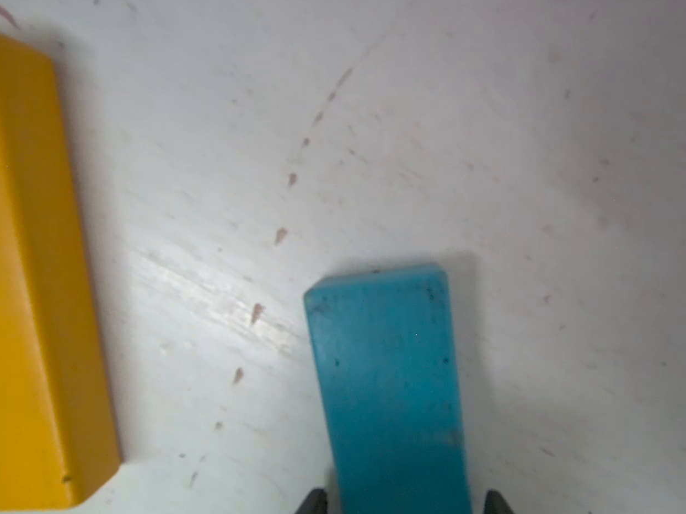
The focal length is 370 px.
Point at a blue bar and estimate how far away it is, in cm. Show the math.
Pixel: (392, 401)
Edge pixels: (334, 461), (464, 447)
Span in pixels = sqrt((464 - 334)^2 + (461 - 447)^2) = 131 px
Physical span: about 2.8 cm
Distance = focal length * physical span / span in pixels = 370 * 2.8 / 131 = 7.9 cm
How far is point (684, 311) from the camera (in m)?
0.090
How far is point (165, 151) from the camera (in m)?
0.080
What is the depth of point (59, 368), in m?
0.077
